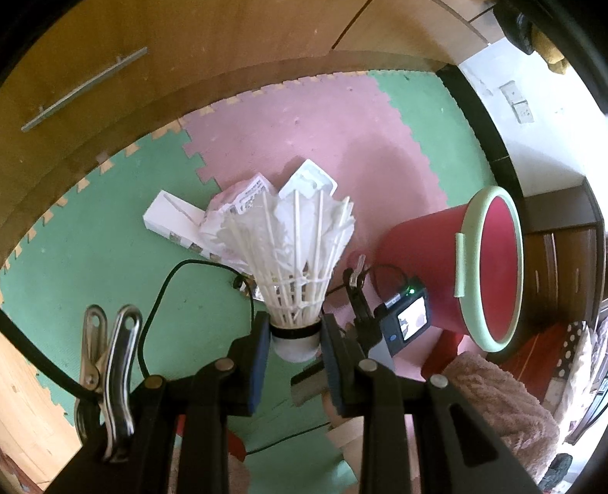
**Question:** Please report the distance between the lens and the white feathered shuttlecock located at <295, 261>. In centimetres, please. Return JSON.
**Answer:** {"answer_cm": 10.6}

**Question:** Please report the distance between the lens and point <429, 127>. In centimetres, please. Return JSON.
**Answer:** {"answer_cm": 62.4}

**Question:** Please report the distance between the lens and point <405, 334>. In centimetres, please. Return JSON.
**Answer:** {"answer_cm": 26.8}

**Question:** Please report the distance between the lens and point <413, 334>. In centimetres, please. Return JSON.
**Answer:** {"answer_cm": 27.6}

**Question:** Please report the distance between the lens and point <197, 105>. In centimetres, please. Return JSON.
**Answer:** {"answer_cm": 35.2}

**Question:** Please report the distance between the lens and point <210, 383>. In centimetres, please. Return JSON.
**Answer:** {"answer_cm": 6.4}

